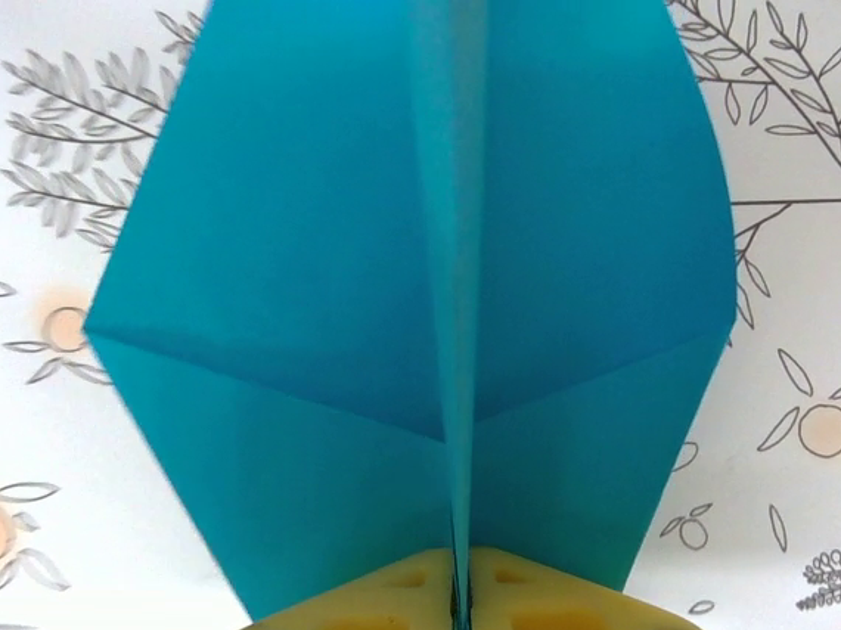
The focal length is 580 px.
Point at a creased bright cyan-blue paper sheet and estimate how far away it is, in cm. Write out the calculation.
Position in the image: (413, 306)
Opposite edges: (90, 313), (734, 313)
Size in the image = 734 − 90 = 644 px
Physical size ≈ 11.0 cm
Distance from the camera = focal length × physical size ÷ size in the image = 580 × 11.0 ÷ 644 = 9.9 cm
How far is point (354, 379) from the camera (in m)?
0.099
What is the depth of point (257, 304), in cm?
9.8
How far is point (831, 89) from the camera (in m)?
0.093
